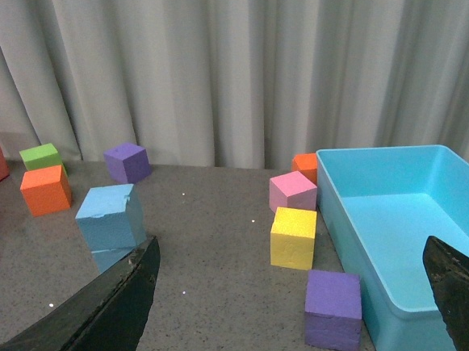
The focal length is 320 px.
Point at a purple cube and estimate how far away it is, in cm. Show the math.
Pixel: (332, 301)
Opposite edges: (305, 308), (361, 313)
Apparent span = √((361 − 305)² + (313 − 308)²) = 56 px
True span ≈ 5.6 cm
Depth = focal length × true span / apparent span = 320 × 5.6 / 56 = 32.0 cm
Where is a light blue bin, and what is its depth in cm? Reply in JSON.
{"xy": [386, 197], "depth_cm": 60.1}
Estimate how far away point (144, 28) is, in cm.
58.6
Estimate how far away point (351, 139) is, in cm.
70.0
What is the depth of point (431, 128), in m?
0.639
